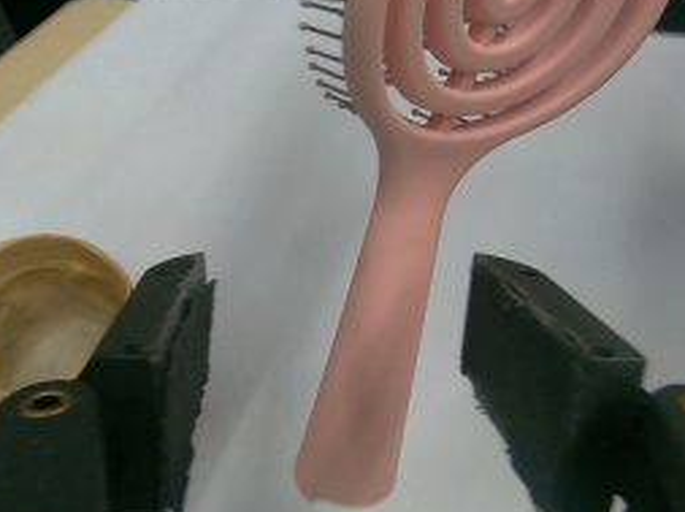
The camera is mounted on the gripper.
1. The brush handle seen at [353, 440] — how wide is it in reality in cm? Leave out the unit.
1.8
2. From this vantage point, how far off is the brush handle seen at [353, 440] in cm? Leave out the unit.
13.5
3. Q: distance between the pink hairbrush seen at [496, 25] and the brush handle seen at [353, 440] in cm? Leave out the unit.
9.3
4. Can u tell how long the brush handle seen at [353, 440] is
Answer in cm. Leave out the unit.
8.1
